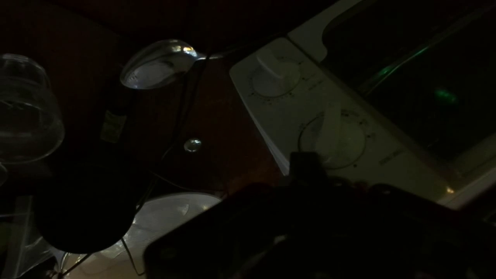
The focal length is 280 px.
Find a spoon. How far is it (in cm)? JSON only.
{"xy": [164, 60], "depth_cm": 22.1}
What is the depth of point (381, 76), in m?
0.211
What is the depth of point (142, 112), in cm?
27.1
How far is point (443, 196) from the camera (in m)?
0.151
